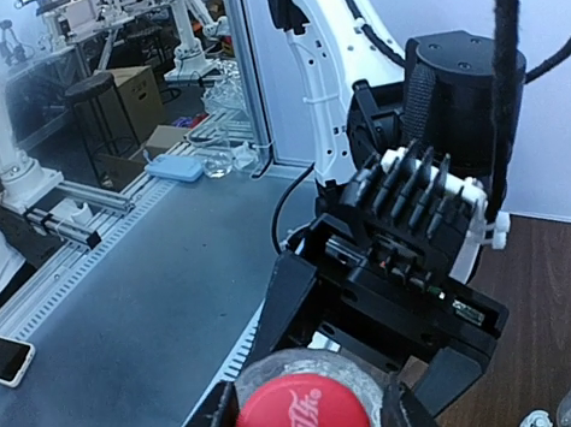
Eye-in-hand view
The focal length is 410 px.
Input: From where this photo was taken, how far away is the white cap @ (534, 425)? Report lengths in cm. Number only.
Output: 33.2
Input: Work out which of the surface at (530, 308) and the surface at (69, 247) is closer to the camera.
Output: surface at (530, 308)
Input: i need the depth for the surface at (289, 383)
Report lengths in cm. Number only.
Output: 8.2
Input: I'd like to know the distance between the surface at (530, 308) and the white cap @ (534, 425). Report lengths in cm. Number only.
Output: 17.7
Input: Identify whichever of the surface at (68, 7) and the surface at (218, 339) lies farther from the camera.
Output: surface at (68, 7)
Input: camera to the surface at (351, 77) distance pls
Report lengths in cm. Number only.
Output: 28.1
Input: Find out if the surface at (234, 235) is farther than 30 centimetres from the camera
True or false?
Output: true
